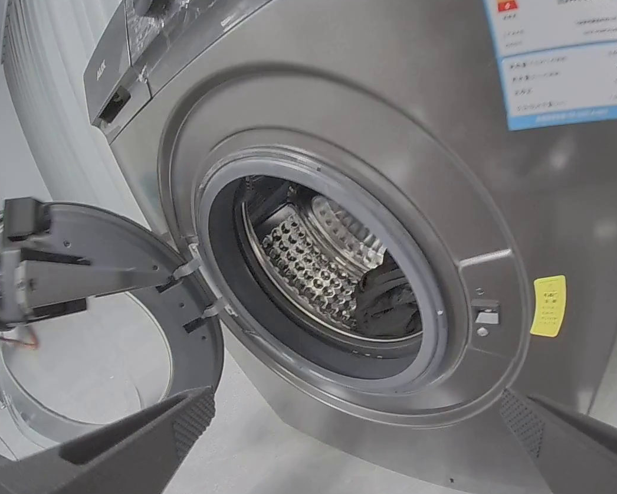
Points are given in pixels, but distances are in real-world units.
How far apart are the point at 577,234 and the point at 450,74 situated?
11.5cm

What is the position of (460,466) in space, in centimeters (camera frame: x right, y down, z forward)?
(21.3, 32.9, 35.9)

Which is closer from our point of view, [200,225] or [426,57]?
[426,57]

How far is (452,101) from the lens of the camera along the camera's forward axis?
14.0 centimetres

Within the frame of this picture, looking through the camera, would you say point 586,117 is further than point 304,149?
No

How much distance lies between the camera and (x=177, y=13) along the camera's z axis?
0.201m

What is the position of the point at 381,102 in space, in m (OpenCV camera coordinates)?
(0.042, -0.086, 0.166)

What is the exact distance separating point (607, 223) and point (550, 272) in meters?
0.048

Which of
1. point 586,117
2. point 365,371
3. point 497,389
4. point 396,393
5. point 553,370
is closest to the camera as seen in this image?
point 586,117

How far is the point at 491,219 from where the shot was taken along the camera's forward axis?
0.165 metres

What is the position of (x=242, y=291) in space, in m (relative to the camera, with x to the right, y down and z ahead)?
(-0.097, 0.065, 0.450)

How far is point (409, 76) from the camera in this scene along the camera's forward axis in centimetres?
14.6

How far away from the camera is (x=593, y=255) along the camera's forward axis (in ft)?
0.433

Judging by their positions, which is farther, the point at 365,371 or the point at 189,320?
the point at 189,320

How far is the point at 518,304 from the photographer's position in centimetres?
18.2

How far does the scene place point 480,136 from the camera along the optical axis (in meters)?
0.141

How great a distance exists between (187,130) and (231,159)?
0.073 metres

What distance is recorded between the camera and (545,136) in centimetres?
12.0

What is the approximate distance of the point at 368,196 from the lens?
0.705 feet

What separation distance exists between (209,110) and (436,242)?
0.745ft

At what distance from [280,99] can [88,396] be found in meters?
0.562

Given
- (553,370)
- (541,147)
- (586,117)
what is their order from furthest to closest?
1. (553,370)
2. (541,147)
3. (586,117)

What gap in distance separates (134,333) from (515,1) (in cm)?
53.9
